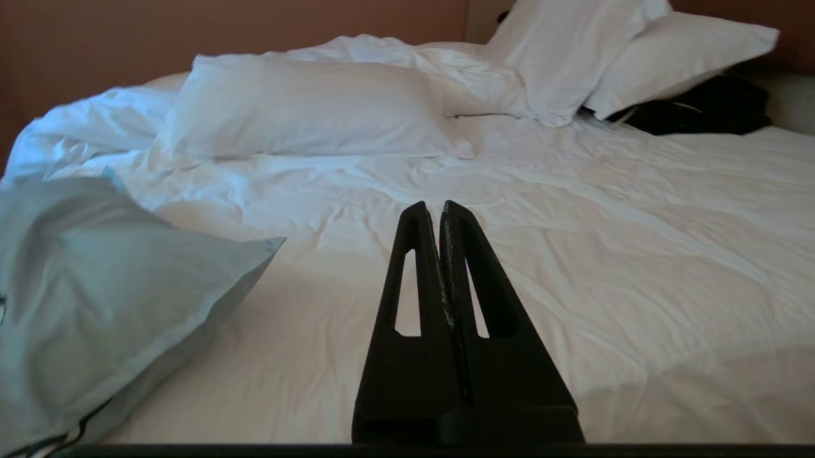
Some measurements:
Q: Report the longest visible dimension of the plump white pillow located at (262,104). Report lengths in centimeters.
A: 73.0
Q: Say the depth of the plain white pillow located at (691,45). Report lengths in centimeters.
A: 109.4
